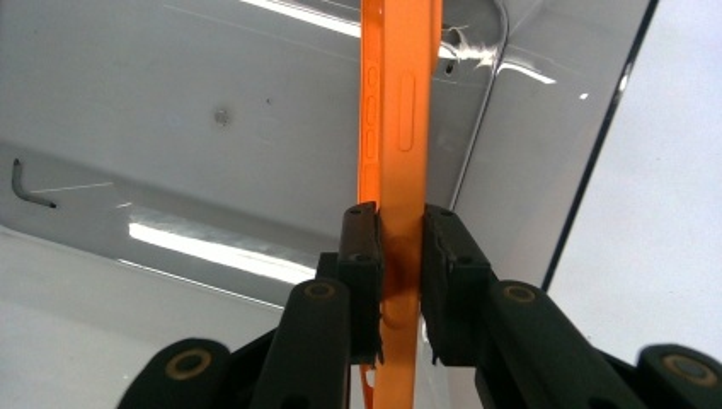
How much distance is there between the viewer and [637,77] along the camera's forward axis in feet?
0.51

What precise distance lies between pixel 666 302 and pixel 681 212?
0.04 meters

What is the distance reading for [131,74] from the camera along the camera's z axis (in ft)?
0.55

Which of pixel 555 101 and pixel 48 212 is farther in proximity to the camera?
pixel 48 212

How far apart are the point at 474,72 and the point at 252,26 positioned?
99mm

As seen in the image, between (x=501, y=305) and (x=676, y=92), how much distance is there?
0.16 m

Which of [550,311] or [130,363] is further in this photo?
[130,363]

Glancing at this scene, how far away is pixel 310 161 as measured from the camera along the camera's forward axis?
6.67 inches

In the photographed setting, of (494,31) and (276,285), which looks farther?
(276,285)

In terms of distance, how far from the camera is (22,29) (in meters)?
0.17

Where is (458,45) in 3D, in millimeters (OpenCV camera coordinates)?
(42, -68, 158)

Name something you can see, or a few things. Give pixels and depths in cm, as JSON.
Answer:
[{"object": "hex key", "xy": [19, 190], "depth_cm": 18.1}]

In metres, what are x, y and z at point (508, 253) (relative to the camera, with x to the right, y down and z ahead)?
(0.069, 0.023, 0.172)

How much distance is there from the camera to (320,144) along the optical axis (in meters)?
0.17

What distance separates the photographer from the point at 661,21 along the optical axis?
0.501 feet

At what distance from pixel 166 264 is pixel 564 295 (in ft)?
0.63

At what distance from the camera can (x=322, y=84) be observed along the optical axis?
16.4 centimetres

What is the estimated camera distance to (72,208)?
0.593ft
